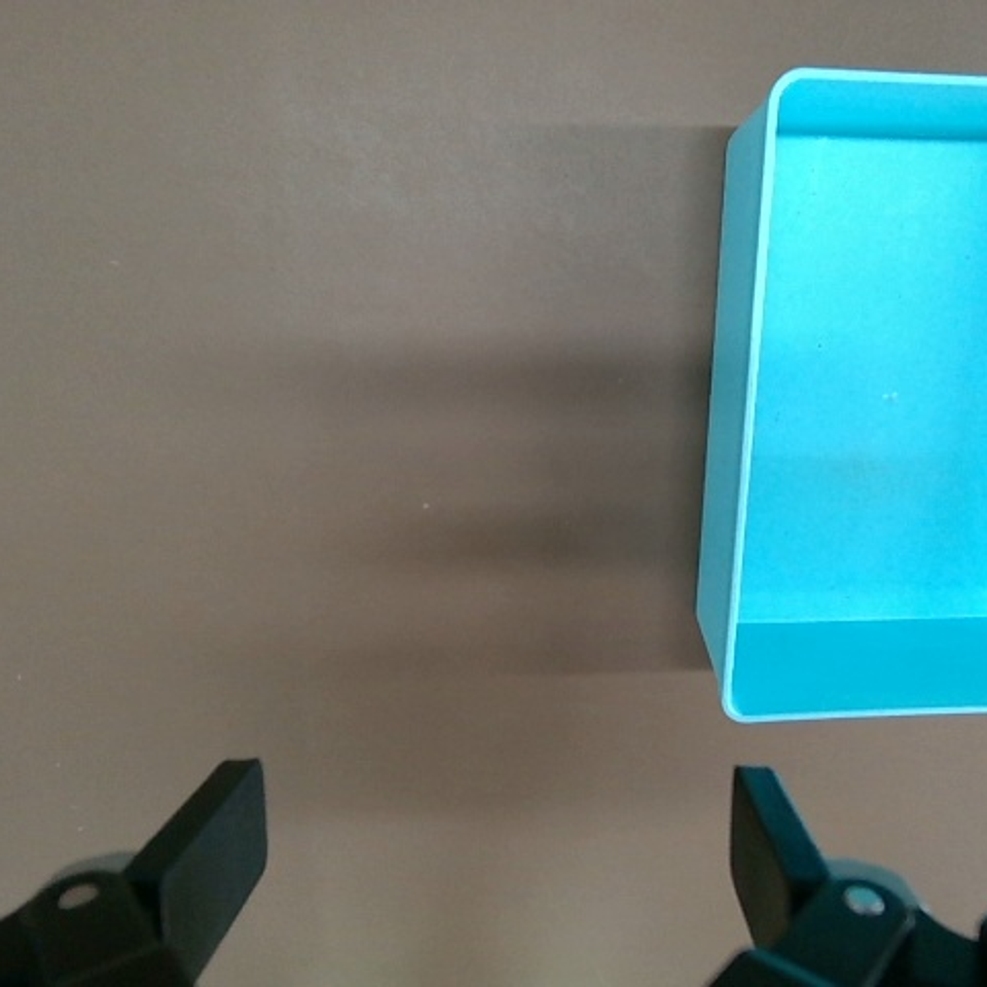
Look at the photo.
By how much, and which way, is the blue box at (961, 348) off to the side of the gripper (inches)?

10.3in to the right.

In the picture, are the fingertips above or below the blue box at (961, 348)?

Below.

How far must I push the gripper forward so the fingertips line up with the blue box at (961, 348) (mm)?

337mm.

